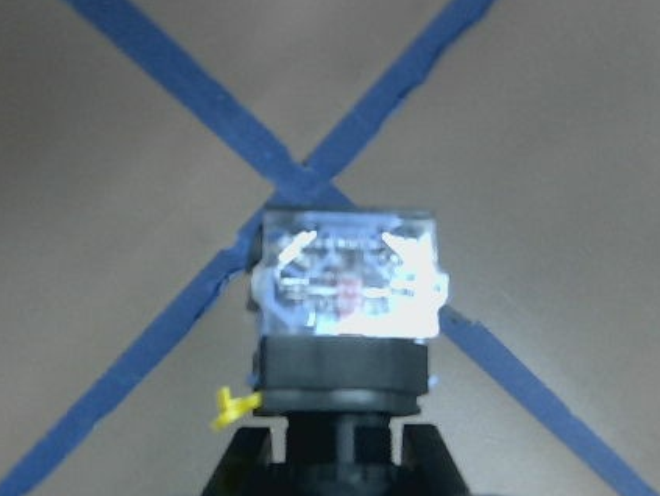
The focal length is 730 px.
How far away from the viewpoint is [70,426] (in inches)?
7.96

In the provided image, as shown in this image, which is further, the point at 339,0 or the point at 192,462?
the point at 192,462

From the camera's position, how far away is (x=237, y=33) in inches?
6.95

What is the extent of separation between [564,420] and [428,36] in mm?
136

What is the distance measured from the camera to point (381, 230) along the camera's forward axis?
0.451ft

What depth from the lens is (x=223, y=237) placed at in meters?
0.193

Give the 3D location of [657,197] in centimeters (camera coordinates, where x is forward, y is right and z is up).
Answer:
(22.4, 9.6, 1.5)

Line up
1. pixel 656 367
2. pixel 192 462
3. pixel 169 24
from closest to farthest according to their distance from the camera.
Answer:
pixel 169 24 → pixel 192 462 → pixel 656 367

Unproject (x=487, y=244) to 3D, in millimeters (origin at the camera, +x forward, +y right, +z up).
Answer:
(215, 45, 1)

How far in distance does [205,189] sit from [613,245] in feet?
0.408

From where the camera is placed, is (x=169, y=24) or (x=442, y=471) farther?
(x=169, y=24)

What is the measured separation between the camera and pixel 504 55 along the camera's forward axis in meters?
0.196

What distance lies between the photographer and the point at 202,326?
0.201 meters

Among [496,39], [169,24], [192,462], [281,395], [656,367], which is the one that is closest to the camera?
[281,395]

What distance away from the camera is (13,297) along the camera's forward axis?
185 mm

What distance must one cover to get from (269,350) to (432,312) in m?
0.031

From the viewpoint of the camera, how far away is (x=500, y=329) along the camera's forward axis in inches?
8.93

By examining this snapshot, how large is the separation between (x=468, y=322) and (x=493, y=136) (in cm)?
5.6

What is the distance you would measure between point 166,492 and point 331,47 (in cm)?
13.9

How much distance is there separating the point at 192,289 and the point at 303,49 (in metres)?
0.069

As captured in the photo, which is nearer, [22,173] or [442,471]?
[442,471]

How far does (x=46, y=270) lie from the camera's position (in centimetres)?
18.4

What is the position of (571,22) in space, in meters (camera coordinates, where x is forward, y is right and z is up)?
(0.198, 0.062, 0.058)
